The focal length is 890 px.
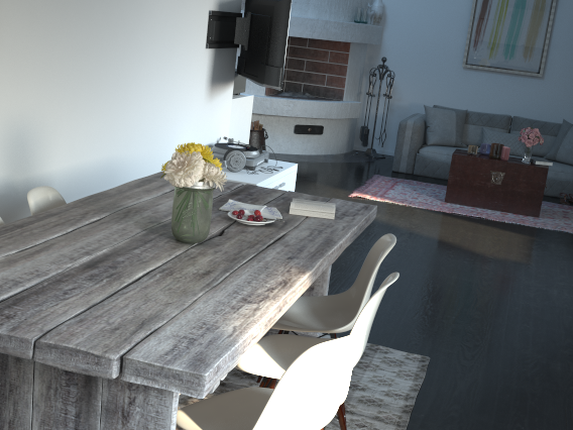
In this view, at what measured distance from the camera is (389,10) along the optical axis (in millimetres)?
11332

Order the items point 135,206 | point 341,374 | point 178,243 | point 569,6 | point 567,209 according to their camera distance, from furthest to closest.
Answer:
point 569,6 → point 567,209 → point 135,206 → point 178,243 → point 341,374

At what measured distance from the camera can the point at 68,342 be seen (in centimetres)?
223

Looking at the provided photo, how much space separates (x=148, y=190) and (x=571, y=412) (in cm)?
222

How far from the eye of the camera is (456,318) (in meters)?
5.33

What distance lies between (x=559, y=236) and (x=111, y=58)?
462 cm

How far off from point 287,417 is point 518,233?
5.77 metres

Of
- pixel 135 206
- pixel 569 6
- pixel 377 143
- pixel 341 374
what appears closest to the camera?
pixel 341 374

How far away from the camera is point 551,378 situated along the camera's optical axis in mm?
4559

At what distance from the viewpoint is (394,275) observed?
3152 millimetres

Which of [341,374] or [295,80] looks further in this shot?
[295,80]

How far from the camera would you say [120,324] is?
2411 millimetres

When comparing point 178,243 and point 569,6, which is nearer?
point 178,243

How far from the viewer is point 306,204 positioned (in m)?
4.02

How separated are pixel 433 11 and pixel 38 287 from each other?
368 inches

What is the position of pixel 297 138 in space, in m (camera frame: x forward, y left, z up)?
(10.82, -0.13, 0.91)

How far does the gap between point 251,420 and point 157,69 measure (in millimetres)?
3319

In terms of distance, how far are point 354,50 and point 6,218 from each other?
748cm

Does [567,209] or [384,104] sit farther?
[384,104]

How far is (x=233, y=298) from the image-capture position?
8.97 ft

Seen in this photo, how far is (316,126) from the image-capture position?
35.7 ft

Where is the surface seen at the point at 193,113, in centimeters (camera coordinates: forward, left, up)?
(636, 66, 72)

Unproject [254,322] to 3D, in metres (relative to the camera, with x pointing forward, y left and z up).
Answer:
(2.55, 0.09, -0.31)
